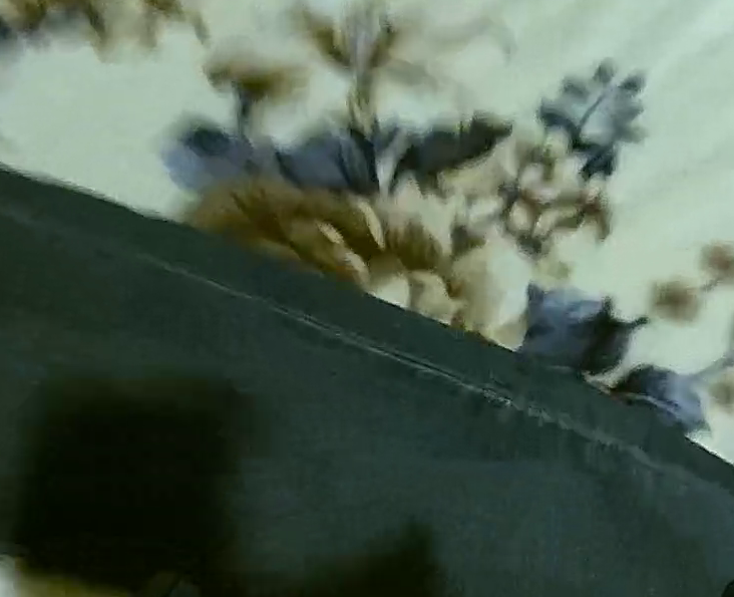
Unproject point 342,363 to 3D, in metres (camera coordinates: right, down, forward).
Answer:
(-0.007, 0.017, 0.164)

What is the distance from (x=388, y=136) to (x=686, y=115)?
0.334 feet

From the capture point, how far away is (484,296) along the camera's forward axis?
171 mm

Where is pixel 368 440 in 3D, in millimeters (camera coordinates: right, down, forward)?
(0, 38, 161)

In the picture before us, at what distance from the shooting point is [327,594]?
0.150 m

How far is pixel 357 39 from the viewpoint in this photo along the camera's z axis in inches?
7.20

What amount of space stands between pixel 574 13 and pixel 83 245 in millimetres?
173

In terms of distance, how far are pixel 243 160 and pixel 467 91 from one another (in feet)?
0.228

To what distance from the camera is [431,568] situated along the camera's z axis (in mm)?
155

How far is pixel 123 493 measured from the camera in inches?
5.83

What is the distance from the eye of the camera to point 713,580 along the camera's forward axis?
162 millimetres

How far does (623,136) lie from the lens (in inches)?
7.10

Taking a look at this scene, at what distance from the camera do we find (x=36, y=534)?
0.141 m

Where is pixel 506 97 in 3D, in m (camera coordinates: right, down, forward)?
(0.041, -0.063, 0.180)

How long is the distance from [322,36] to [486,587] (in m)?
0.172

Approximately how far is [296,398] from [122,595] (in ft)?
0.236

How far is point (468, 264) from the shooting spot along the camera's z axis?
0.172 meters

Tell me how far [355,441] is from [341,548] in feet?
0.094
